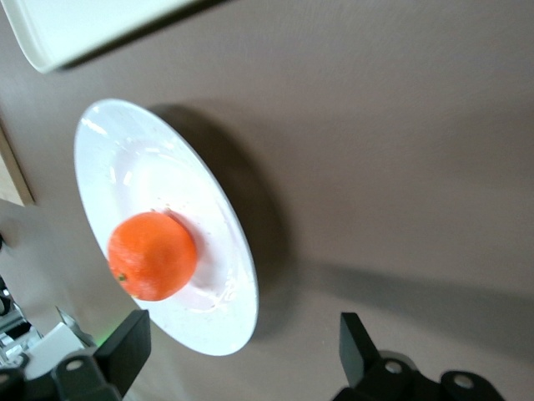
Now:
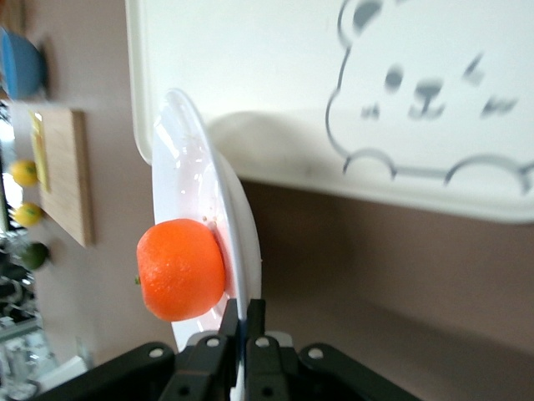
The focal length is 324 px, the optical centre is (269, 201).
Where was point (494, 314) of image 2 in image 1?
[361, 62]
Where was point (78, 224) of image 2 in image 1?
[11, 184]
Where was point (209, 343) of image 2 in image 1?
on the gripper
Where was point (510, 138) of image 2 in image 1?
out of view
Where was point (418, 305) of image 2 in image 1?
[303, 91]
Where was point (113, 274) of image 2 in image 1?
[61, 222]
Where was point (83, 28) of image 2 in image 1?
out of view
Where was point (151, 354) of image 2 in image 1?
on the gripper
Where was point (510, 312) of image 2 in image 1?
[371, 52]
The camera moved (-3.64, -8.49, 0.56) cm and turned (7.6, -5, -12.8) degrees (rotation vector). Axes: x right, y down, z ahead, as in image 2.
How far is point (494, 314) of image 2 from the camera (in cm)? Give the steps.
Same point in image 1: (361, 62)
Lens distortion: small
Corrected for the turn = (361, 62) rotated by (-7.6, 5, 12.8) degrees = (411, 133)
Disparity in y = 133 - 314 = -181 px
Pixels from centre = 133 - 201 = -68 px
Depth = (focal length · move down - pixels from centre · move ahead) / disparity = (324 · (-8.49) - (-68) · 0.56) / (-181) = (-2750.76 - (-38.08)) / (-181) = -2712.68 / (-181) = 15.0 cm
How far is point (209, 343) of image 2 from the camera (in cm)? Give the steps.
Same point in image 1: it moves with the camera, so can't triangulate
Estimated depth ≈ 11.6 cm
